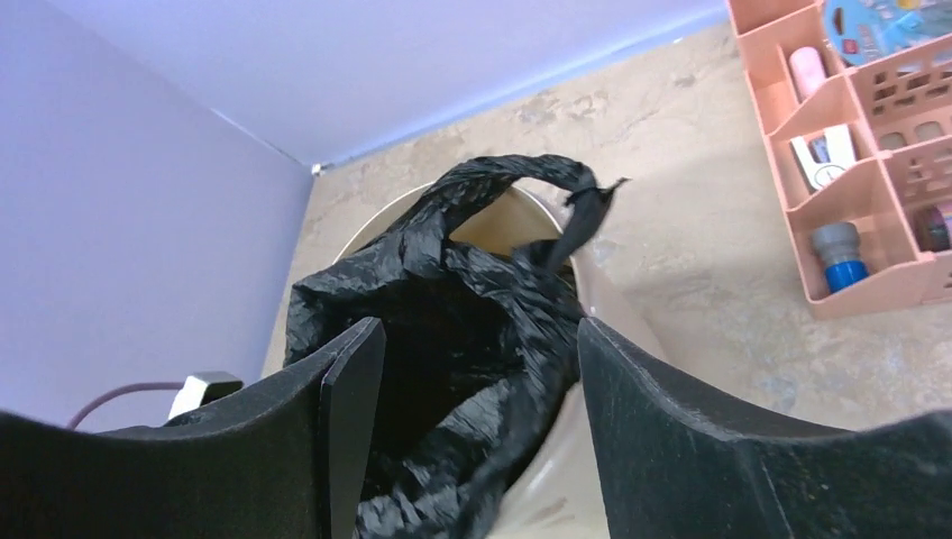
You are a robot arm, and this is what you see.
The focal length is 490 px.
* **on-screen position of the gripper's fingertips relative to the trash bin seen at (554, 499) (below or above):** above
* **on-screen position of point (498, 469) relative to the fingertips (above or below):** below
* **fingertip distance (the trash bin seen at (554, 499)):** 137 mm
